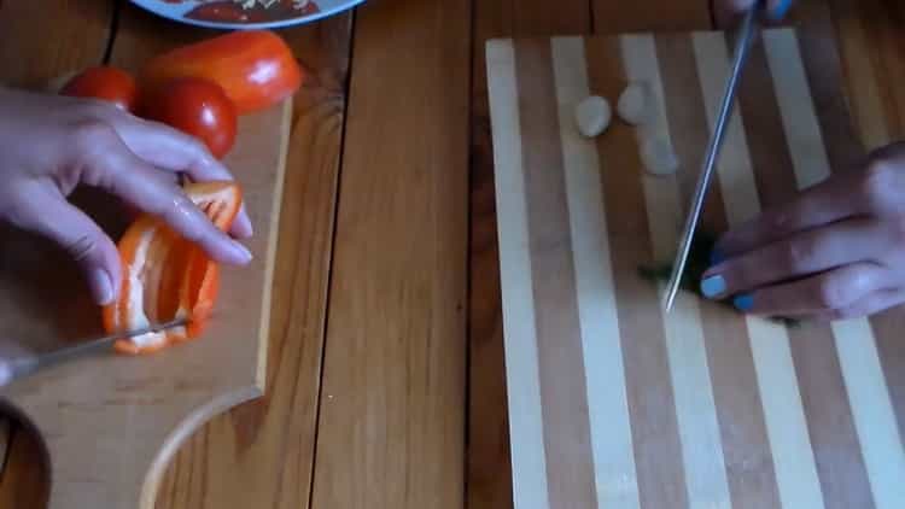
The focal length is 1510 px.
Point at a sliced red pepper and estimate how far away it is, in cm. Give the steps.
Position in the image: (169, 274)
Edges: (126, 352), (220, 182)
Apparent size = √((220 − 126)² + (352 − 182)²) = 194 px
Actual size ≈ 9.0 cm
Depth = focal length × actual size / apparent size = 1510 × 9.0 / 194 = 70.1 cm
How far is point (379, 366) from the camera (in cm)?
71.1
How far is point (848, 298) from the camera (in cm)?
68.0
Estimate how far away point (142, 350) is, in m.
0.69
